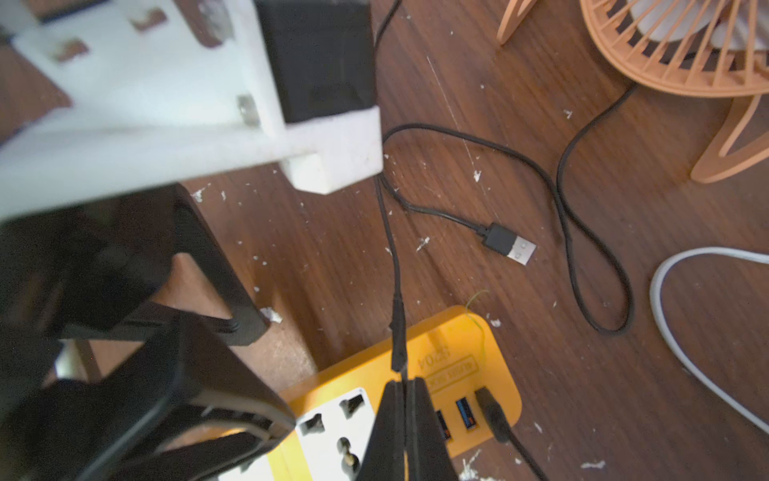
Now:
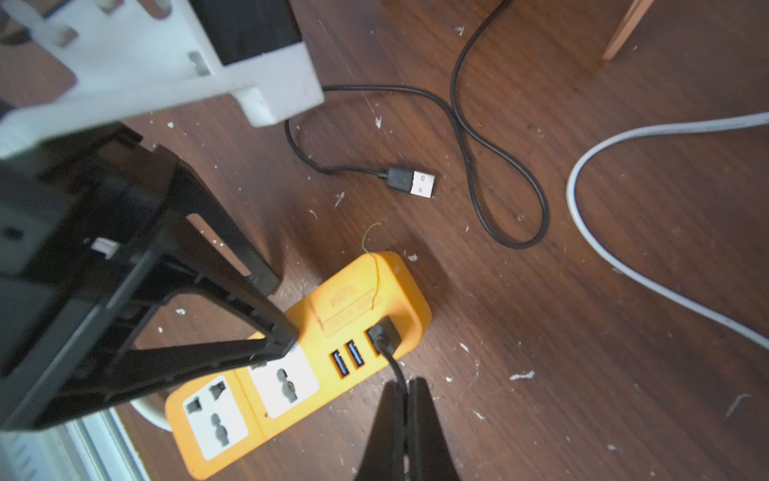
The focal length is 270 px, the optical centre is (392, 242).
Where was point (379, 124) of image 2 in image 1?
[477, 178]
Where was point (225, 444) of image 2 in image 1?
out of view
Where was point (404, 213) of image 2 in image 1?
[492, 274]
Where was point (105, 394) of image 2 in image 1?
moved
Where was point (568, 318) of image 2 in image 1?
[641, 410]
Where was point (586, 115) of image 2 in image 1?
[670, 223]
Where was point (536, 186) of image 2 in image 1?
[625, 277]
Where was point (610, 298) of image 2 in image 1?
[679, 396]
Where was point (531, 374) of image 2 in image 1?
[602, 464]
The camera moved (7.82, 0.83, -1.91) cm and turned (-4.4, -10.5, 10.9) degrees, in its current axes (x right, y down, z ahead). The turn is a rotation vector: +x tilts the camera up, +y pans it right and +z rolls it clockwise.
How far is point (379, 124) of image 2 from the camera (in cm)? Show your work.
Same point in image 1: (477, 178)
Lens distortion: small, but non-square pixels can throw off triangulation
Depth ≈ 16.6 cm
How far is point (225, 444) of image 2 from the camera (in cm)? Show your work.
Same point in image 1: out of view, so can't triangulate
Depth ≈ 14.9 cm
